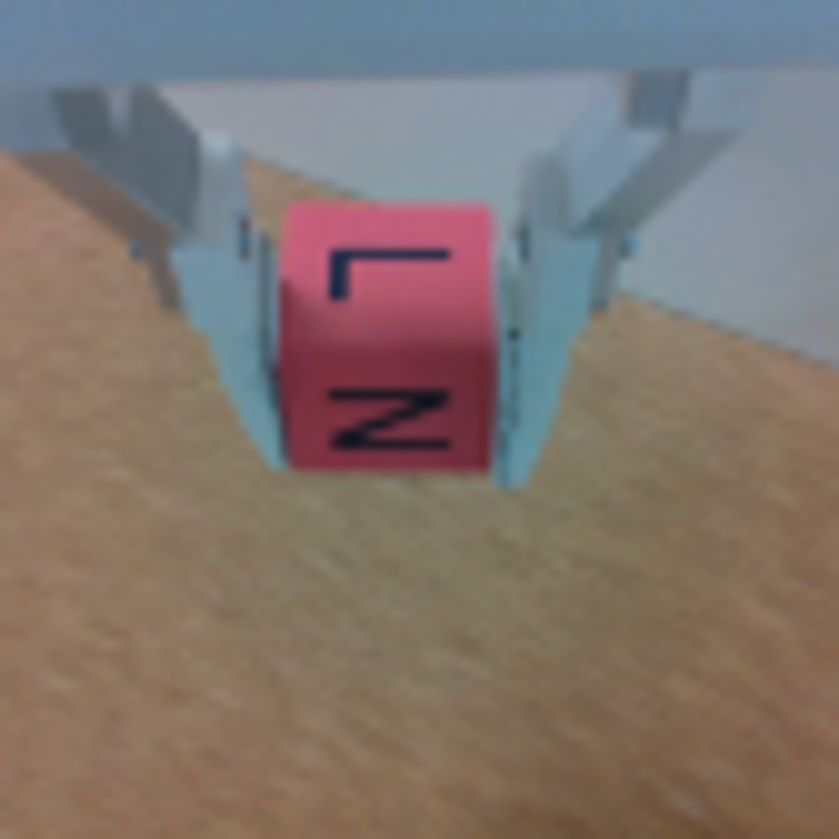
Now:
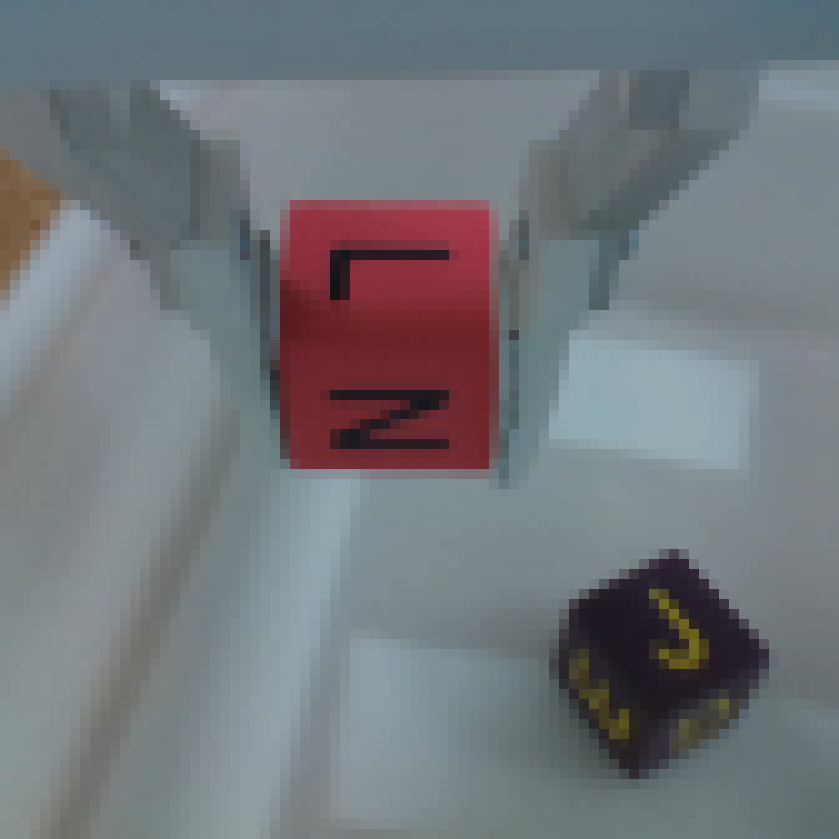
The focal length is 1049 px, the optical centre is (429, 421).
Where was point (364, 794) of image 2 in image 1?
out of view
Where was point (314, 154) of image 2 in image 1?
out of view
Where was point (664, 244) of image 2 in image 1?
out of view
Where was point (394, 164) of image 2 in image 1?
out of view
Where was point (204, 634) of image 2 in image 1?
out of view
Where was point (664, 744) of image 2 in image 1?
out of view
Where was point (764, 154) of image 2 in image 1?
out of view
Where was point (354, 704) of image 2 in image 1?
out of view
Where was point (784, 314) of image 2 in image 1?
out of view
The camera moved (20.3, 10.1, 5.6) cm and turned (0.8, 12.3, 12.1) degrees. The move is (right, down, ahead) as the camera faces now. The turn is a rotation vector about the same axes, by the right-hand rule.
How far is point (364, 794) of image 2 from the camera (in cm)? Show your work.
Same point in image 1: out of view, so can't triangulate
Depth by eye ≈ 27.0 cm
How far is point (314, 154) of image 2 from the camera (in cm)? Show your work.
Same point in image 1: out of view, so can't triangulate
Depth by eye ≈ 33.5 cm
